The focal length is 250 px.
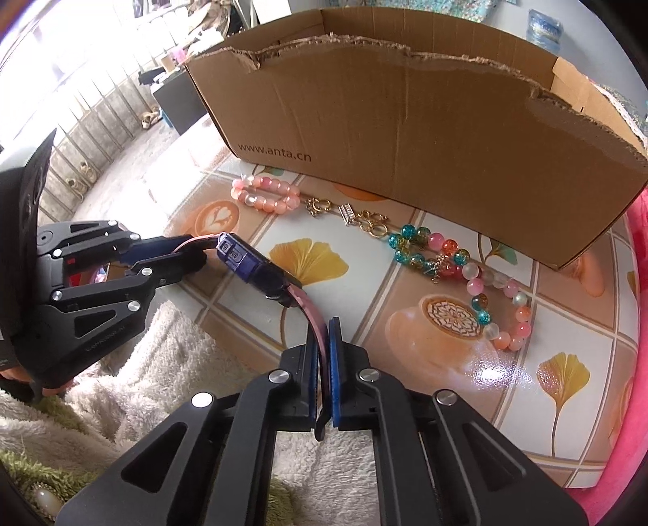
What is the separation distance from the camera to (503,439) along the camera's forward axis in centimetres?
4.3

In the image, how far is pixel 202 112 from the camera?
3.825 ft

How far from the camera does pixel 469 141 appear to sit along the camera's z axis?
0.325ft

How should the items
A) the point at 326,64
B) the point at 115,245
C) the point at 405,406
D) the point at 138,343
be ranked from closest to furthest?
the point at 405,406 → the point at 326,64 → the point at 115,245 → the point at 138,343

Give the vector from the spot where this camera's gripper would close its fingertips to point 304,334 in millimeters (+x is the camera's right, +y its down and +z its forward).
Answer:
(-11, 3, 17)

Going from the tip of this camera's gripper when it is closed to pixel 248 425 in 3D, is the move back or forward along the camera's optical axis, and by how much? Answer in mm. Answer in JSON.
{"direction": "back", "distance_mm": 73}

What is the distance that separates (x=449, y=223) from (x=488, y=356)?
96 millimetres

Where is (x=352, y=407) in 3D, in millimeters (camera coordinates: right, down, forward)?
(10, 44, 70)

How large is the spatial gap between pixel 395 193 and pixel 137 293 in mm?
179

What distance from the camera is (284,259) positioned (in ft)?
0.56

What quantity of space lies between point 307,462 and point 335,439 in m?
0.03

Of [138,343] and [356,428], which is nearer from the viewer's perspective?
[356,428]

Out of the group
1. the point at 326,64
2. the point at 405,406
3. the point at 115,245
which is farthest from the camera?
the point at 115,245

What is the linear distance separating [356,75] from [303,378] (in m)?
0.14

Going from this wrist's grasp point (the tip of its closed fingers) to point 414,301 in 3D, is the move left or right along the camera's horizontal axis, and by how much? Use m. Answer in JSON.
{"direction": "right", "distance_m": 0.055}

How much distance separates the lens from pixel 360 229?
0.561 feet

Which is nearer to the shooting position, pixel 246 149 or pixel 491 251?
pixel 491 251

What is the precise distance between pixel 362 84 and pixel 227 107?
0.12 meters

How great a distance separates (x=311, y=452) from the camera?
13.4cm

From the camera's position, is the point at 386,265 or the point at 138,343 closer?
the point at 386,265

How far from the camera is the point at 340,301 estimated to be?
151 millimetres

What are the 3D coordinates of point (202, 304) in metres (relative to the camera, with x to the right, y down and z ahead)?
(-0.086, 0.027, 0.166)

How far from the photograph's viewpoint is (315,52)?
9.3 cm

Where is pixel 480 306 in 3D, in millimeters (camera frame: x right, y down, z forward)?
(93, 23, 124)

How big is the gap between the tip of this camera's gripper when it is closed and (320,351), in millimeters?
24

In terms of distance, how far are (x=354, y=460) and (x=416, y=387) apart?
0.06m

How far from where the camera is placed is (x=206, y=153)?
249mm
